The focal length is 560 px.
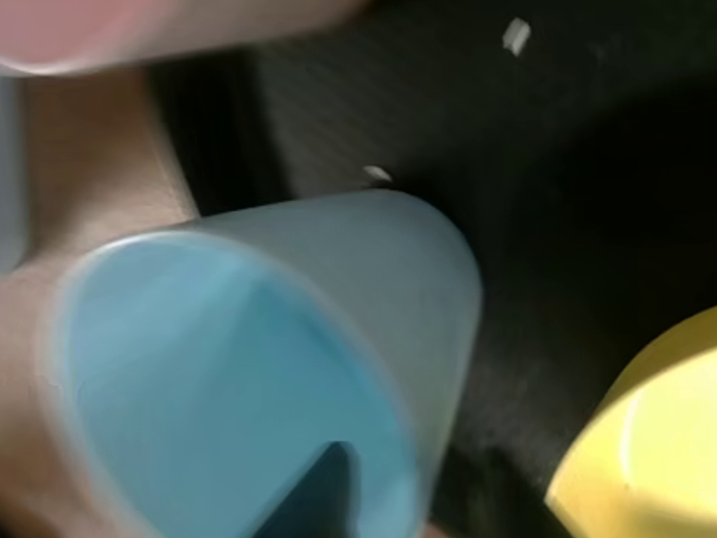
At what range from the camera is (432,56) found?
14.5 cm

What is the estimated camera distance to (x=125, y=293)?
111 mm

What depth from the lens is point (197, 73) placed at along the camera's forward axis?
16.9 centimetres

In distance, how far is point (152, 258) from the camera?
10.4 centimetres

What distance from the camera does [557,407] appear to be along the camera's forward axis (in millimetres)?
163

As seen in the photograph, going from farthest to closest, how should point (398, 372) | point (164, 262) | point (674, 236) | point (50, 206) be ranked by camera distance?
point (50, 206) → point (674, 236) → point (164, 262) → point (398, 372)

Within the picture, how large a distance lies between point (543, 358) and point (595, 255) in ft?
0.115

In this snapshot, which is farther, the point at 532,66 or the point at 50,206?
the point at 50,206

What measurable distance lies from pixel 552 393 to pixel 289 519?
0.380 ft

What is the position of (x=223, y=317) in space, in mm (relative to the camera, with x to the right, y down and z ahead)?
(-30, 11, 131)

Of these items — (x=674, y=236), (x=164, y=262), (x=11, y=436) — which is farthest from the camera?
(x=11, y=436)

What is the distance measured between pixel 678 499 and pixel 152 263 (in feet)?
0.499

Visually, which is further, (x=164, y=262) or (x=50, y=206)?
(x=50, y=206)

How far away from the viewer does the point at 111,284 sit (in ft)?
0.350

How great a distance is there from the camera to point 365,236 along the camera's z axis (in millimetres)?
116

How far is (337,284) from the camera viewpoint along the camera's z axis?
3.69 inches

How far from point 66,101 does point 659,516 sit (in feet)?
0.783

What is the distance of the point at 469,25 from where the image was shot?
0.139 m

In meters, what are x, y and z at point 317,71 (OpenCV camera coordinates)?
(-0.011, -0.056, 0.161)

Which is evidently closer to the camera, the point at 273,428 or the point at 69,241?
the point at 273,428

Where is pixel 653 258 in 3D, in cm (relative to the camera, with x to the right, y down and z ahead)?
(7.6, -0.3, 13.7)

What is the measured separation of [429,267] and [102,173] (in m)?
0.145

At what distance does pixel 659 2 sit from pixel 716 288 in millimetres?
70
